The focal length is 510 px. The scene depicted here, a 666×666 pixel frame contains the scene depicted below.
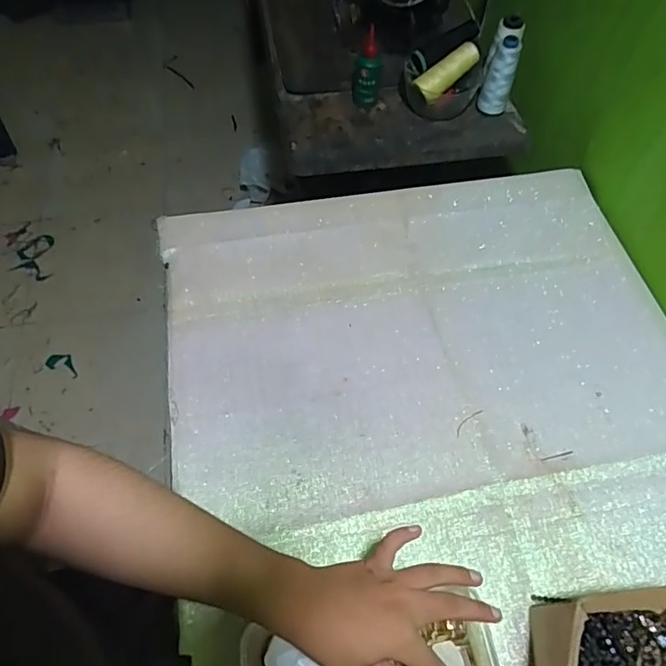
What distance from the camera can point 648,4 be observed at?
571 mm

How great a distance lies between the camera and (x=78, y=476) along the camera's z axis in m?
0.322

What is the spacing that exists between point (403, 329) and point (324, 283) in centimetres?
11.7

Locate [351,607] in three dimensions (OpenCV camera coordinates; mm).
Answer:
(13, 191, 353)

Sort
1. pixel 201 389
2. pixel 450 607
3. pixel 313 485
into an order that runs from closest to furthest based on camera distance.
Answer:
pixel 450 607 < pixel 313 485 < pixel 201 389

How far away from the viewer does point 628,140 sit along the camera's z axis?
634 mm

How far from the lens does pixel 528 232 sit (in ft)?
2.213

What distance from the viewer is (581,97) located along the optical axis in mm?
701

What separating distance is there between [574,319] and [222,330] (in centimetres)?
42.5

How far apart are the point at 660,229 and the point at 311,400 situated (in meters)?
0.455

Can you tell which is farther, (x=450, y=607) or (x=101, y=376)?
(x=101, y=376)

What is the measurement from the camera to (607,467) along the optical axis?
0.527m

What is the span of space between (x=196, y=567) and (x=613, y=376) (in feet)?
1.590

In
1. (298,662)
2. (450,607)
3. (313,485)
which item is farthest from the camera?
(313,485)

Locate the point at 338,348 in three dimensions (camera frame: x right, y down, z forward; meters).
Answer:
(0.007, 0.019, 0.602)

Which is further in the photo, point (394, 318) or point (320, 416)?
point (394, 318)

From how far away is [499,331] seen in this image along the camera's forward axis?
60.8 cm

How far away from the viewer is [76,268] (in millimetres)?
1574

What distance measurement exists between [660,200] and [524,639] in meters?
0.498

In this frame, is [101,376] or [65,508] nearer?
[65,508]

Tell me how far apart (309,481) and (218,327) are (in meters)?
0.218

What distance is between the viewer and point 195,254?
0.661m

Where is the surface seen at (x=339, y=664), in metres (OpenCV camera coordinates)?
(0.004, 0.227, 0.348)
